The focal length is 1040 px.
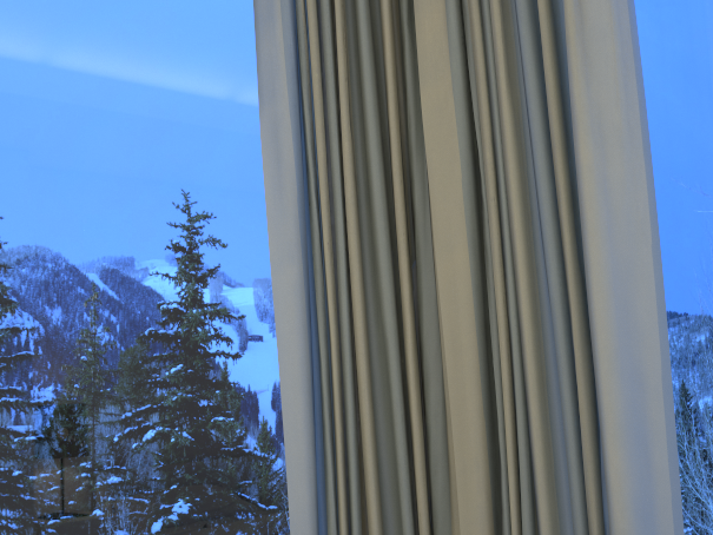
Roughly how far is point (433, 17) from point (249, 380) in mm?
617

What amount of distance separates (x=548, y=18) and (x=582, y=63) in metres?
0.10

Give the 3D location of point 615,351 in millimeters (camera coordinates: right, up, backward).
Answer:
(312, -101, -1273)

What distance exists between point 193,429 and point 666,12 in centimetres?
92

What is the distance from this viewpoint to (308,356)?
1.50 metres

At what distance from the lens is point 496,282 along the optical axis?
1425mm

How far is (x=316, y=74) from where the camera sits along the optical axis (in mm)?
1562

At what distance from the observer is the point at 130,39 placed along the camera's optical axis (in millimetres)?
1694

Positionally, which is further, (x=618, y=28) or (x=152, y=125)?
(x=152, y=125)

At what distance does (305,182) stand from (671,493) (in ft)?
2.23

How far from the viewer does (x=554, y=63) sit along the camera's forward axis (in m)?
1.38

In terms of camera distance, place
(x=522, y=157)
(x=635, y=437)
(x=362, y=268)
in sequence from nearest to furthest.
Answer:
(x=635, y=437), (x=522, y=157), (x=362, y=268)

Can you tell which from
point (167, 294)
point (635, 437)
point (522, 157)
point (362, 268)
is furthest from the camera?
point (167, 294)

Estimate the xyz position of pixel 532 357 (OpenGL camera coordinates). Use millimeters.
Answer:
(229, -118, -1379)

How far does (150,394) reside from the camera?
5.34 feet

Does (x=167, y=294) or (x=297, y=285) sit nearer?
(x=297, y=285)

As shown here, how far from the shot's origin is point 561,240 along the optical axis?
1382mm

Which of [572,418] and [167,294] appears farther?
[167,294]

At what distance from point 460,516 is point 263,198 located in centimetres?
58

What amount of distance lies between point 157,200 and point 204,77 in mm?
216

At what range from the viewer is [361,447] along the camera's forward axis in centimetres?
152

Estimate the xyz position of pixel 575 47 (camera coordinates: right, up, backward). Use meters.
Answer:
(0.28, 0.28, -1.32)

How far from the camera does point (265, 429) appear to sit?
1618 mm
